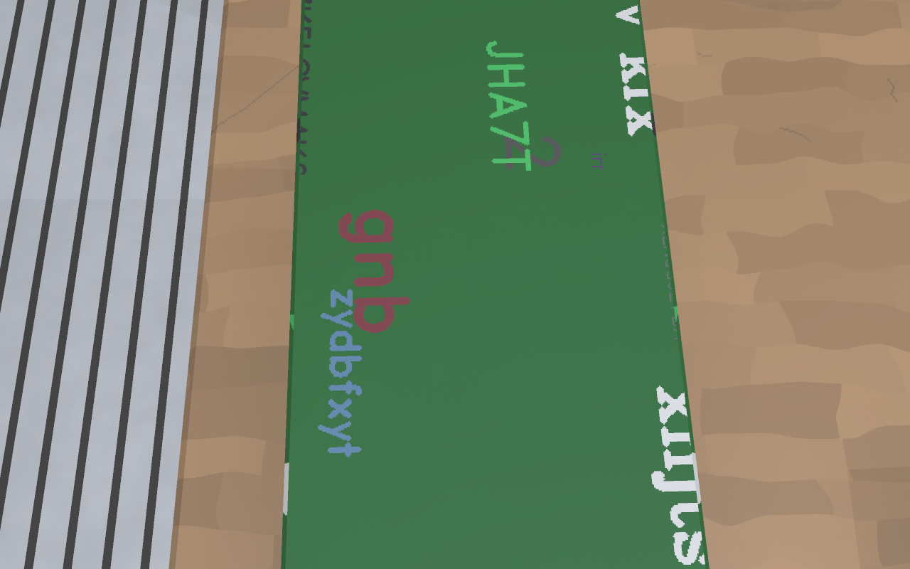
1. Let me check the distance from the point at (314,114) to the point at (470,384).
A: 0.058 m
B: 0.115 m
A
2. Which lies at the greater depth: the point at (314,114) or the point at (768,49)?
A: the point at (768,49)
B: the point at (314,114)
A
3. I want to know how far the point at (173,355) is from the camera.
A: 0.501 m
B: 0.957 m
B
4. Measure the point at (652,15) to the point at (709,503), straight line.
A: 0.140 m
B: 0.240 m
A
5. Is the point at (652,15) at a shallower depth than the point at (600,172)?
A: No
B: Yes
A
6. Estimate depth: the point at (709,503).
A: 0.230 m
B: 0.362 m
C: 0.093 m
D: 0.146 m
A
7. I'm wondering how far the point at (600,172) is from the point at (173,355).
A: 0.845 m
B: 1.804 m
A
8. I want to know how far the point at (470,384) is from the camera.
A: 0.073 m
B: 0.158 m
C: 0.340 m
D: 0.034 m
B
